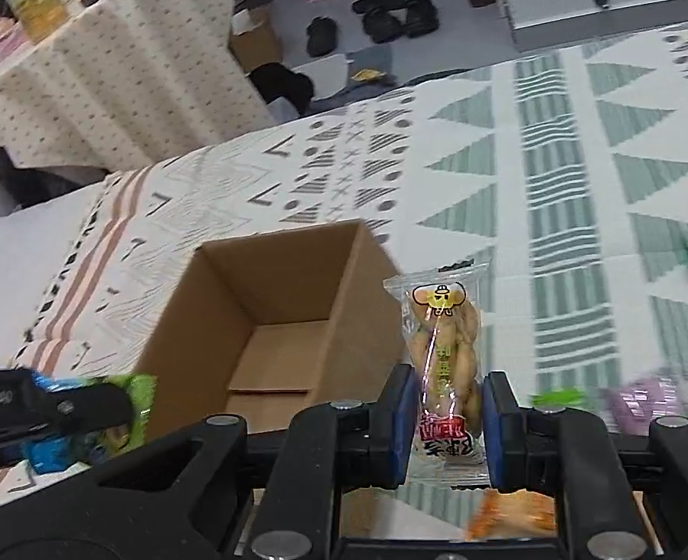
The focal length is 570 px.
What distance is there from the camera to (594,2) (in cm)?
135.7

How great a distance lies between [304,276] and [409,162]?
0.21 metres

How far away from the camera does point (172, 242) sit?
0.67m

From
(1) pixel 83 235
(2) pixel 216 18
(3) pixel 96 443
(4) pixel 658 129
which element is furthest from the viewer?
(2) pixel 216 18

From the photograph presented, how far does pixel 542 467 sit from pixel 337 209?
500 mm

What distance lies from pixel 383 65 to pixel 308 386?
1528 millimetres

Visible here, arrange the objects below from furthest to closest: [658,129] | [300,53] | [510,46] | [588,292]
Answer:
[300,53] > [510,46] > [658,129] > [588,292]

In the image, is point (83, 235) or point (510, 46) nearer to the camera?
point (83, 235)

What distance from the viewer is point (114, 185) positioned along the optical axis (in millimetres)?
836

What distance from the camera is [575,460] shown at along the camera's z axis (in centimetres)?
7.6

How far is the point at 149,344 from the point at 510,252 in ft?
0.92

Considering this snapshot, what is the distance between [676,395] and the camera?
28.1 centimetres

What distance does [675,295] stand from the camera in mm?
340

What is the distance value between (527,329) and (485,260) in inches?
3.17

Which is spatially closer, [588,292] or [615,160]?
[588,292]

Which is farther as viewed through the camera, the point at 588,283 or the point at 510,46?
the point at 510,46

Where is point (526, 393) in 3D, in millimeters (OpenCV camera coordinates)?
(115, 74, 348)

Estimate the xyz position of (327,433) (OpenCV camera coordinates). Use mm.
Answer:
(-3, 25, 90)

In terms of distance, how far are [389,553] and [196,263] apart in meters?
0.40

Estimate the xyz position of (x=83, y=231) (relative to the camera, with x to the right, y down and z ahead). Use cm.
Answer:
(-39.3, -6.5, 79.1)

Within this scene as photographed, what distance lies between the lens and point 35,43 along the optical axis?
32.27 inches

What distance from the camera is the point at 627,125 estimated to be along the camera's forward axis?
467 mm

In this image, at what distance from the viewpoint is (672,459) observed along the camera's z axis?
0.07m
